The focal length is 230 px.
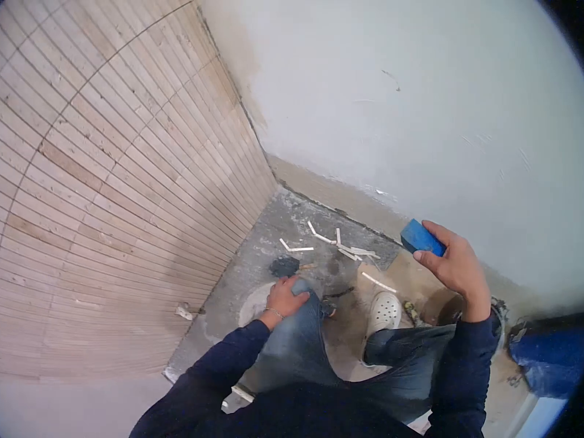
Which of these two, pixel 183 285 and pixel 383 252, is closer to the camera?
pixel 183 285

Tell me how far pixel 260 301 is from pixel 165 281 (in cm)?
34.2

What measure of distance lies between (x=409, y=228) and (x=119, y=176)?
53.4 cm

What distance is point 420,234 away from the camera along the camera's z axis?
0.35 meters

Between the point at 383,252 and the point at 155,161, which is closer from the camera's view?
the point at 155,161

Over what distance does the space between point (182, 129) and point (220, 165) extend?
0.17 m

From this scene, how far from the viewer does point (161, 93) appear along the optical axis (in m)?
0.32

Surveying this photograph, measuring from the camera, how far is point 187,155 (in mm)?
457

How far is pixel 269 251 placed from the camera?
34.26 inches

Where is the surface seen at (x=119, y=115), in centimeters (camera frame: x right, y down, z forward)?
(-28.4, -17.8, 26.8)

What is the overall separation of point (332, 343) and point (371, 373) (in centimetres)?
20.8

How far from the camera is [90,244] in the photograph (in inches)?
12.13

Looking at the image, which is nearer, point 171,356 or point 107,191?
point 107,191

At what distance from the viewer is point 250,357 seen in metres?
0.41

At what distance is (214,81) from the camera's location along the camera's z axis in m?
0.41

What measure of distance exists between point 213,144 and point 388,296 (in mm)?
733

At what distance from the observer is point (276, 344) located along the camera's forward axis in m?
0.51

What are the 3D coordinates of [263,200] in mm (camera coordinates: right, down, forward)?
(-112, -75, 890)

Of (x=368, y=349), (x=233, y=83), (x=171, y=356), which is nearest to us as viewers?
(x=233, y=83)

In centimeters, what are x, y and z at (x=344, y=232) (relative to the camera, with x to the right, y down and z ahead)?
(20.4, 5.3, 85.6)

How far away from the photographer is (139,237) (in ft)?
1.39

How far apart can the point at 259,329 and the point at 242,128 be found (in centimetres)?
51.5

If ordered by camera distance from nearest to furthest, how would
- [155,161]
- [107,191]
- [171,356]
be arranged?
[107,191]
[155,161]
[171,356]
